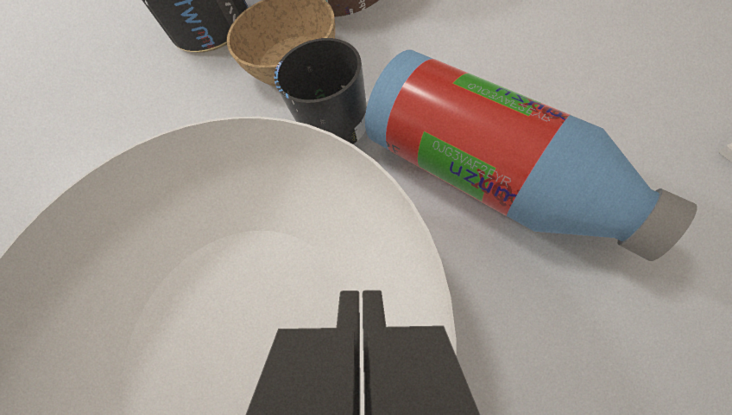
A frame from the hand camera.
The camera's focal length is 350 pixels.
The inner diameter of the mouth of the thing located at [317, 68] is 4.8 cm.
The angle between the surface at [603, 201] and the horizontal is 45°.
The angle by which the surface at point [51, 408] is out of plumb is 55°.
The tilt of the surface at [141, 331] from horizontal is 0°.
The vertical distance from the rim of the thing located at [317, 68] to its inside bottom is 4.3 cm.
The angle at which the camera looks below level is 62°.
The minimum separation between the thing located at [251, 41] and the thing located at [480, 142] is 7.0 cm.
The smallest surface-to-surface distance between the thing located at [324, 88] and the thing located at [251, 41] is 1.2 cm.
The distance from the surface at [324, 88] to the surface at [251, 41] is 8.7 cm.
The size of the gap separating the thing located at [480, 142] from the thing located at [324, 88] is 1.4 cm.
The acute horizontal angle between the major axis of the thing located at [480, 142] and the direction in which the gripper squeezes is 40°.
